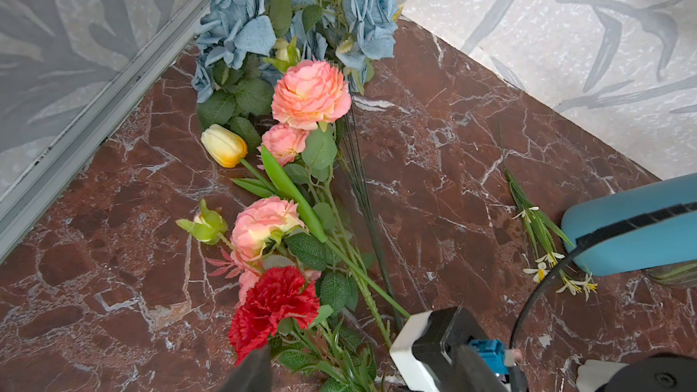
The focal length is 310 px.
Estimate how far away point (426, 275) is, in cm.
37.4
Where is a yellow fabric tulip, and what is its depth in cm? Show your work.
Pixel: (225, 144)
Opposite edges: (208, 128), (240, 160)
Apparent span = √((240 - 208)² + (160 - 128)²) = 45 px
Real span ≈ 4.3 cm
Depth = focal length · real span / apparent span = 310 · 4.3 / 45 = 29.6 cm
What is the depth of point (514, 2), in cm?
46.8
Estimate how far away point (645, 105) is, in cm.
52.4
